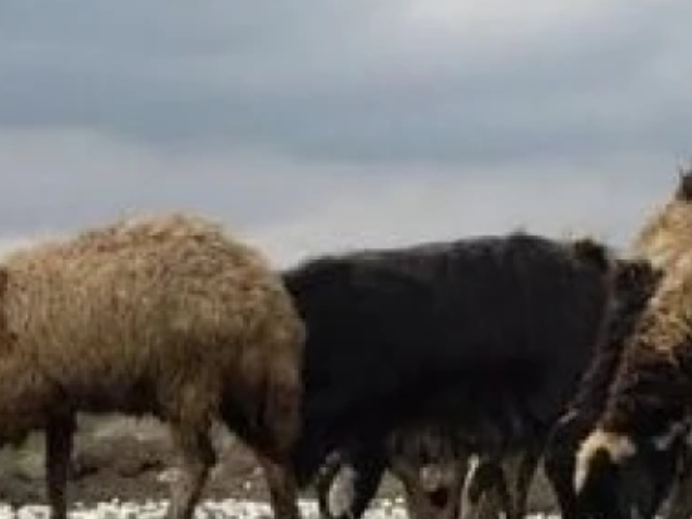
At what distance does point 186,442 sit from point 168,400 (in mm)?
456

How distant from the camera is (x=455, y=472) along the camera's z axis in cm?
2912

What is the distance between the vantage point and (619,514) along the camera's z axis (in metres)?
18.3

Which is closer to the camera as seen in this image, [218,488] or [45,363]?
[45,363]

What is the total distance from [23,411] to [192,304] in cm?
189

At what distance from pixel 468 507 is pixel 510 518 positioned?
1.59 m

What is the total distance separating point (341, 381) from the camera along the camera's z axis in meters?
27.6

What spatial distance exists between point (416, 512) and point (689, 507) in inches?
347

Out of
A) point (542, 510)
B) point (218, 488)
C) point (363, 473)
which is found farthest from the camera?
point (218, 488)

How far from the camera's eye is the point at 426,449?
28037 mm

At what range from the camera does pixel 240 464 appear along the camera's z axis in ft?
151

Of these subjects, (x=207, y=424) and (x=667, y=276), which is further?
(x=207, y=424)

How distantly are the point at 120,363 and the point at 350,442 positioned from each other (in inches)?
192

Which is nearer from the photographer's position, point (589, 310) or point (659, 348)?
point (659, 348)

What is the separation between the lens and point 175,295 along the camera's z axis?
23.6m

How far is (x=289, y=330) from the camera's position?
24447 mm

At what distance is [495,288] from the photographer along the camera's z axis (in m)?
27.9

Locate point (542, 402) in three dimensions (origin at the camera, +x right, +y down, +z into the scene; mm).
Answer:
(2124, 1547, 27441)

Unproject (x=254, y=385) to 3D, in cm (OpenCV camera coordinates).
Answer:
(-87, 120, 2426)

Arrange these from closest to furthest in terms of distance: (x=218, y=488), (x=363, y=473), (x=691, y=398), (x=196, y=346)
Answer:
(x=691, y=398) < (x=196, y=346) < (x=363, y=473) < (x=218, y=488)

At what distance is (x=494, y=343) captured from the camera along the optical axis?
90.4 feet

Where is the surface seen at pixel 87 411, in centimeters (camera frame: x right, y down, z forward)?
(-245, 145, 2432)

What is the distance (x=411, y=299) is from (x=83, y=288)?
5.28 metres
